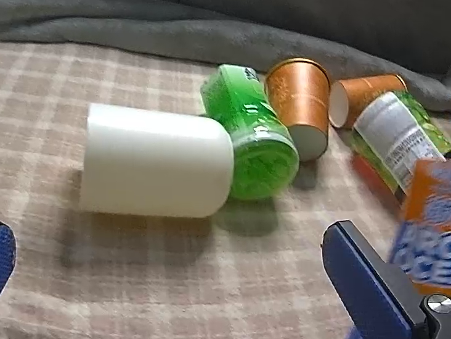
1. If you use the white cup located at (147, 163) as a reference, is the green bottle on the left or the right in the photo?
right
2. relative to the white cup, is the green bottle down or up in the photo
up
3. width of the white cup less than 1.2 inches? Yes or no?
no
